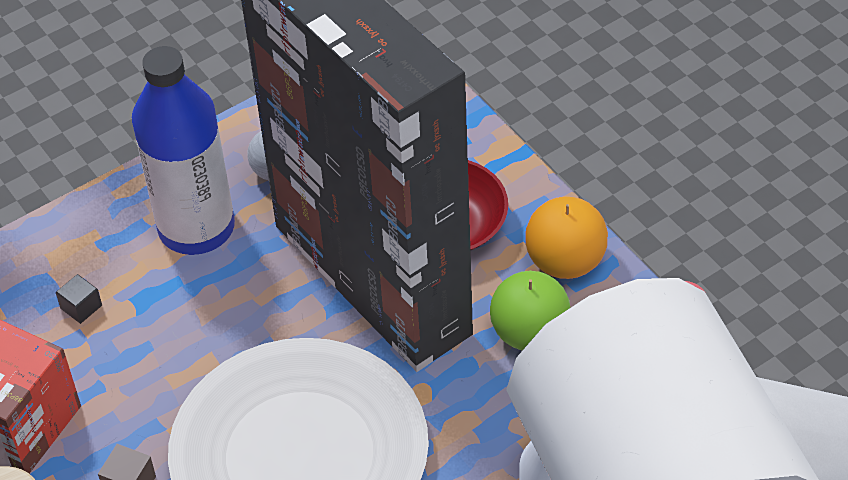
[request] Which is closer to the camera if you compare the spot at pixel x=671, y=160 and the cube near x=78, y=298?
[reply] cube near x=78, y=298
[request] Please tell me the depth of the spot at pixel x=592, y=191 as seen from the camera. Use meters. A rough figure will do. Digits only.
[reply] 2.5
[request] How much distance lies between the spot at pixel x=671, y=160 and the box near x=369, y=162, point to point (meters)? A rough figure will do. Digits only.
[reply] 1.2
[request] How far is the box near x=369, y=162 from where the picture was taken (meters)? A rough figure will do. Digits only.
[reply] 1.4
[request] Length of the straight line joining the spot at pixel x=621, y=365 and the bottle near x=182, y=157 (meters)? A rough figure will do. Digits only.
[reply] 0.7
